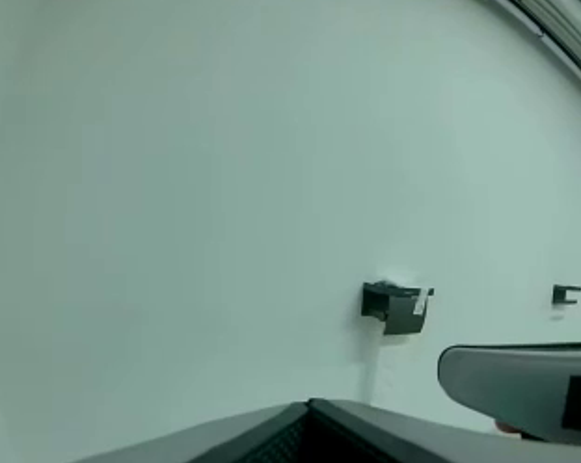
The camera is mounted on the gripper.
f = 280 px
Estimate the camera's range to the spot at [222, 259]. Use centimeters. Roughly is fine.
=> 69 centimeters
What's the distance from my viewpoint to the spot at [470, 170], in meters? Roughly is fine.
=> 0.94 meters
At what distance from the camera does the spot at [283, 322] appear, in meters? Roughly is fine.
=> 0.72 meters
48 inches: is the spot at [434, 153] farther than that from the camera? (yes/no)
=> no
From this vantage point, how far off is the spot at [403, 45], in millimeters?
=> 906 millimeters
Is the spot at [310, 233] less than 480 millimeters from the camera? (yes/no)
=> no
